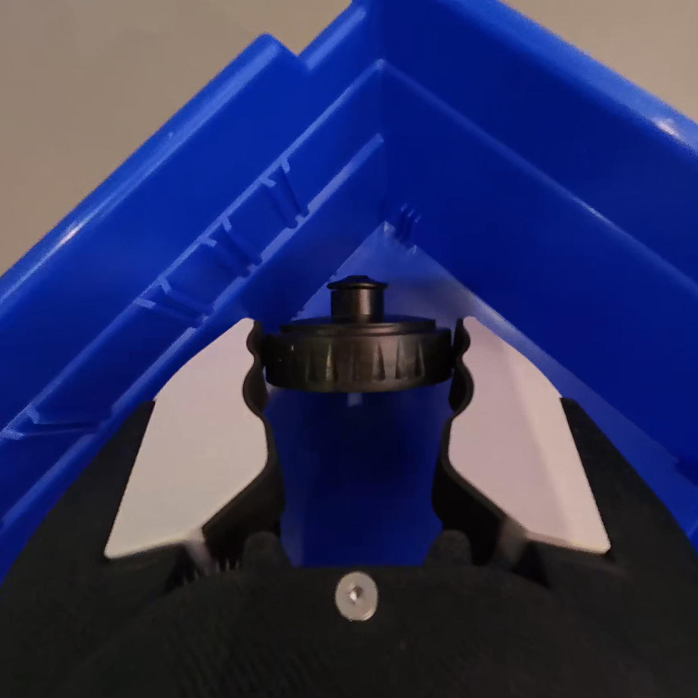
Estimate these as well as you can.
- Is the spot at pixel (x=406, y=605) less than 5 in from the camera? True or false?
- True
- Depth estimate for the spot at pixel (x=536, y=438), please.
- Around 78 mm
